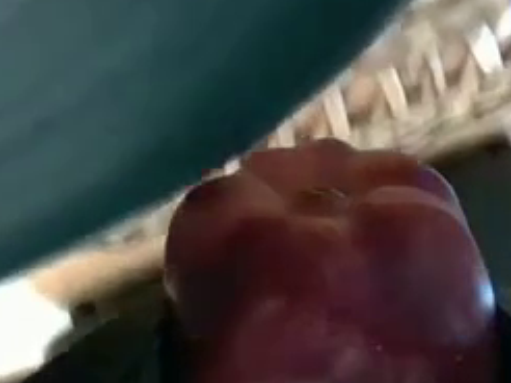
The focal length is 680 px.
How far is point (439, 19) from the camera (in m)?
0.158
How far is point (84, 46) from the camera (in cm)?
9.0
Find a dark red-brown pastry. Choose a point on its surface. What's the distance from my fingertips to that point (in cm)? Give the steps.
Where the fingertips would meet: at (345, 320), depth ≈ 10.9 cm
Dark red-brown pastry: at (327, 315), depth ≈ 7.8 cm
Ahead = object depth - fingertip depth = 7.8 - 10.9 = -3.1 cm
Right of the fingertips ≈ -0.5 cm
Down from the fingertips ≈ -0.6 cm
Distance = √(ahead² + right² + down²) = √((-3.1)² + (-0.5)² + (-0.6)²) = 3.2 cm
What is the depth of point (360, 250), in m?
0.080
